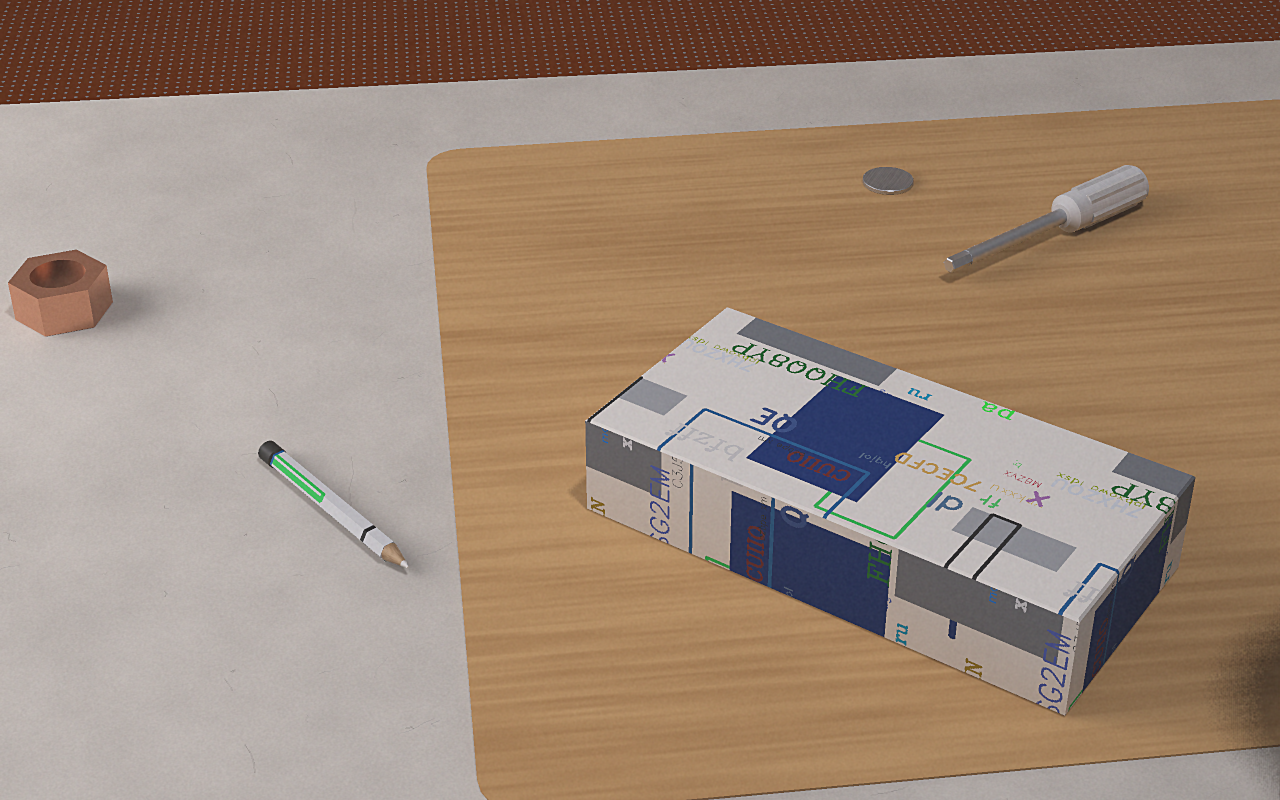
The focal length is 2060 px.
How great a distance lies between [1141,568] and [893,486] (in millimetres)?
79

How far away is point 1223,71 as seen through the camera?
96.6 centimetres

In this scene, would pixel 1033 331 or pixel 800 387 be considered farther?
pixel 1033 331

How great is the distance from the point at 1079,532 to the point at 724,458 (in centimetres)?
11.2

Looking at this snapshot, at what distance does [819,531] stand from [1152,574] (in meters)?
0.105

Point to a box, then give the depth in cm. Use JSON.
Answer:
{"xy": [892, 503], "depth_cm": 63.0}

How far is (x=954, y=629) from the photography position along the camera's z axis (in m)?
0.616

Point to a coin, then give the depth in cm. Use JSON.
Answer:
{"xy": [888, 180], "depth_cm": 87.3}

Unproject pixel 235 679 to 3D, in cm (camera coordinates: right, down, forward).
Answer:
(-12.2, 8.5, 62.2)

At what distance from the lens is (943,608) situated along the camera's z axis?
614mm

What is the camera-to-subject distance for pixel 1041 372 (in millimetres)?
757

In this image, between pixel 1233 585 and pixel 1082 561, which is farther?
pixel 1233 585

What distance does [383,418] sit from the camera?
0.735 meters

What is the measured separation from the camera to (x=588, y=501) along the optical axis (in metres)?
0.686

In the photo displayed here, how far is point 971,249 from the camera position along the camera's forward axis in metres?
0.807

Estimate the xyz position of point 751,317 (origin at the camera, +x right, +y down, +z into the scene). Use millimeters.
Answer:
(39, -29, 718)

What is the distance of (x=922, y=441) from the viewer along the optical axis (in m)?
0.657

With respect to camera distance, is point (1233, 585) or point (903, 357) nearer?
point (1233, 585)

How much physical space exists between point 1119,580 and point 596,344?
0.241m
